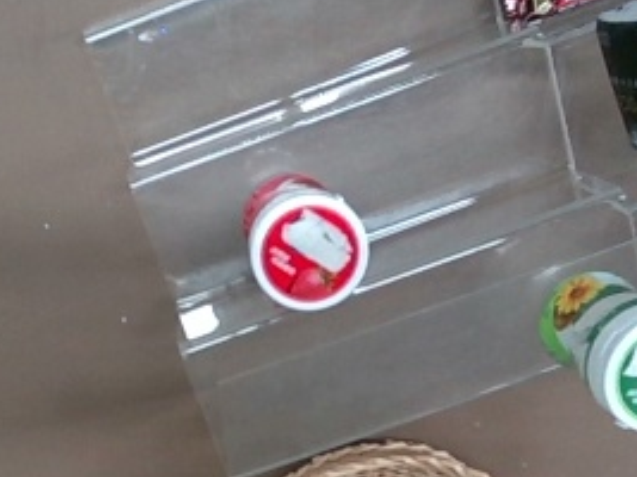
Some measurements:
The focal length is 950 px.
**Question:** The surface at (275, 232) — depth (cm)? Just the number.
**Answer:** 41.8

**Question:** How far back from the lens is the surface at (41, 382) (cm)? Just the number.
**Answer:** 58.3

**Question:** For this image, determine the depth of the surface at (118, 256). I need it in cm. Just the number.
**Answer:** 57.5

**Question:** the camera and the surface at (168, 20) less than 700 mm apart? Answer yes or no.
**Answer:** yes

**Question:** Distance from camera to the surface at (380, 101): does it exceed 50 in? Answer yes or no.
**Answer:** no

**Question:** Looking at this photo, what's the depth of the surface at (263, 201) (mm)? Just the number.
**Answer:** 457

